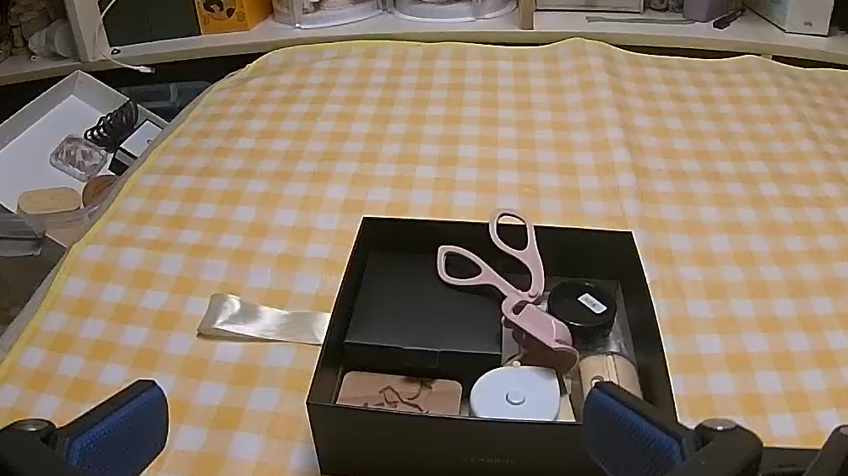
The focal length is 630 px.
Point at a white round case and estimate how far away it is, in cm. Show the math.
Pixel: (517, 397)
Edges: (470, 391), (560, 394)
Apparent span = sqrt((560 - 470)^2 + (394 - 391)^2) = 90 px
Actual span: about 5.2 cm
Distance from the camera = focal length * actual span / apparent span = 630 * 5.2 / 90 = 36.4 cm
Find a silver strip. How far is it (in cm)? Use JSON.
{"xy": [263, 321], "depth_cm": 46.2}
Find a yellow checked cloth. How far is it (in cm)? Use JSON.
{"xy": [758, 198], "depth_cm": 53.6}
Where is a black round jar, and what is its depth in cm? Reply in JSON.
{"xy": [584, 304], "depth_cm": 41.5}
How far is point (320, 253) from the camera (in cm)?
52.3
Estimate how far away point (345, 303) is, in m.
0.398
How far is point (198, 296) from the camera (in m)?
0.485
